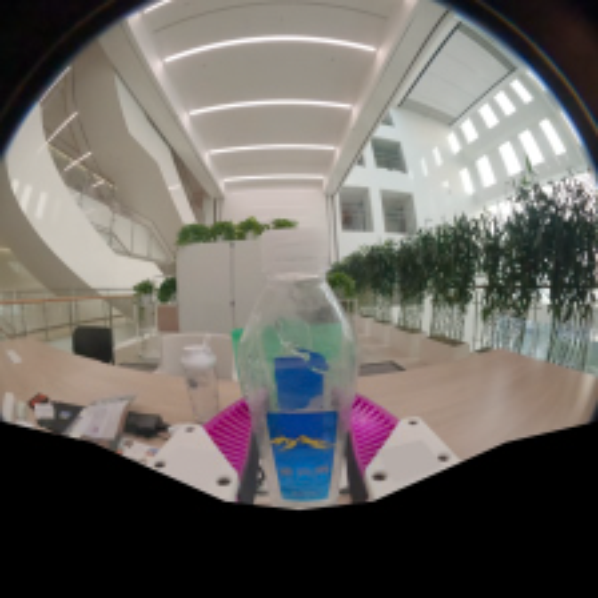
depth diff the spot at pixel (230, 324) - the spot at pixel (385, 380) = 199 centimeters
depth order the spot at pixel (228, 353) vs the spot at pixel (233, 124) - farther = the spot at pixel (233, 124)
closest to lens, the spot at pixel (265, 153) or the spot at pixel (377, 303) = the spot at pixel (377, 303)
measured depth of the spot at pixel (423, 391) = 66 centimeters
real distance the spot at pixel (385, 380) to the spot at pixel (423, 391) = 17 centimeters
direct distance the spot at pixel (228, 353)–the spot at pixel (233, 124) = 643 centimeters
